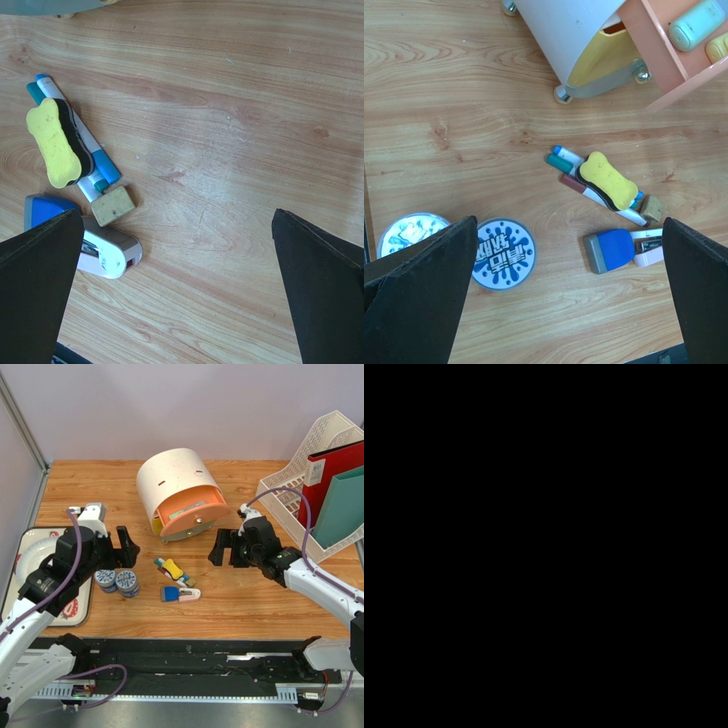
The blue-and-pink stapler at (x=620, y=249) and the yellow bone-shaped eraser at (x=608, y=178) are 8 centimetres apart.
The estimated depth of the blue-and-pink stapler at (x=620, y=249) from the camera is 36 centimetres.
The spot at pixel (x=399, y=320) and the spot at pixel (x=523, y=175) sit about 30 centimetres from each other.
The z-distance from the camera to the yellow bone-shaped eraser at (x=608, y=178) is 37 centimetres.
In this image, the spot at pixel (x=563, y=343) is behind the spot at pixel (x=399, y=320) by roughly 27 centimetres.
